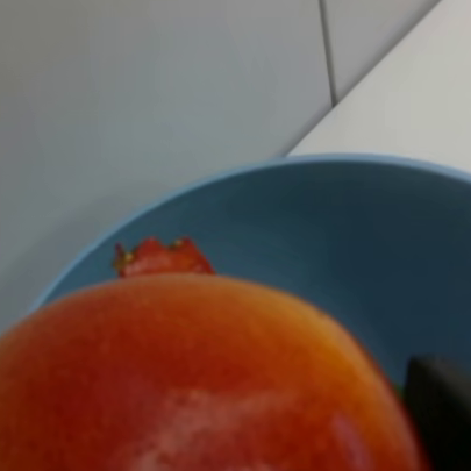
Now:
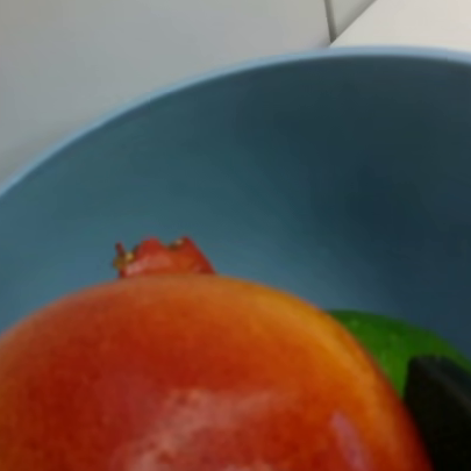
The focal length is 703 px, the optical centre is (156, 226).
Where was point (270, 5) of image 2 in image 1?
[282, 81]
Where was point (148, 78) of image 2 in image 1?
[179, 149]
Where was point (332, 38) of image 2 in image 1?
[333, 104]
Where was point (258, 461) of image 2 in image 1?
moved
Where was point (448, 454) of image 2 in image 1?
on the gripper
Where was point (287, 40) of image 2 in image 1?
[296, 107]
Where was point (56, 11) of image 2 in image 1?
[110, 105]
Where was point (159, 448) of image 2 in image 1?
moved
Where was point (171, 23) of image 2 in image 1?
[200, 105]
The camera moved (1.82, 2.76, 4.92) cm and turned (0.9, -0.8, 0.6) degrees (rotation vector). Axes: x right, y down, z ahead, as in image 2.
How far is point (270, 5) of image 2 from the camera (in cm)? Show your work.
In image 1: (282, 81)
Lens distortion: small
Without the rotation = (282, 81) rotated by (-0.9, 0.8, -0.6) degrees = (290, 91)
Disparity in y = 91 - 5 = 86 px
Pixels from centre = 91 - 226 = -135 px
Depth = (focal length × move down - pixels from centre × move ahead) / disparity = (703 × 2.76 - (-135) × 4.92) / 86 = (1940.28 - (-664.2)) / 86 = 2604.48 / 86 = 30.3 cm
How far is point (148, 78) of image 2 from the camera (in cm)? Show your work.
In image 1: (179, 149)
Lens distortion: small
Without the rotation = (179, 149) rotated by (-0.9, 0.8, -0.6) degrees = (188, 160)
Disparity in y = 160 - 78 = 82 px
Pixels from centre = 160 - 226 = -66 px
Depth = (focal length × move down - pixels from centre × move ahead) / disparity = (703 × 2.76 - (-66) × 4.92) / 82 = (1940.28 - (-324.72)) / 82 = 2265 / 82 = 27.6 cm
